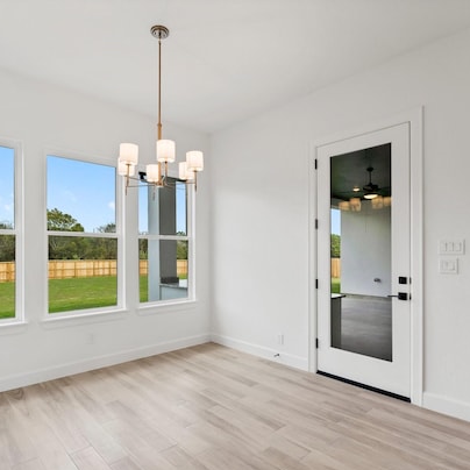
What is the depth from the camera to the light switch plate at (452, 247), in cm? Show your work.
Edge pixels: (439, 247), (465, 247)
Real span across the view ≈ 21.6 cm
Apparent span = 465 - 439 = 26 px
Focal length ≈ 340 px
Depth = focal length × real span / apparent span = 340 × 21.6 / 26 = 282.5 cm
